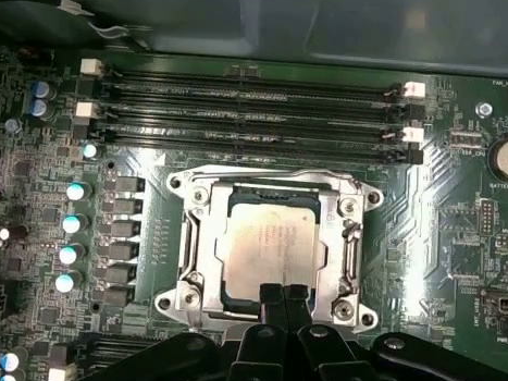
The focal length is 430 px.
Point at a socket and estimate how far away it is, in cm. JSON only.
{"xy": [274, 243], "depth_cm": 19.4}
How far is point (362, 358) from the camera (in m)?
0.110
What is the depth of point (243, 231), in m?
0.196
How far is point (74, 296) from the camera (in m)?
0.200
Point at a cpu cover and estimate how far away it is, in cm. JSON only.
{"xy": [205, 243], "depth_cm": 19.6}
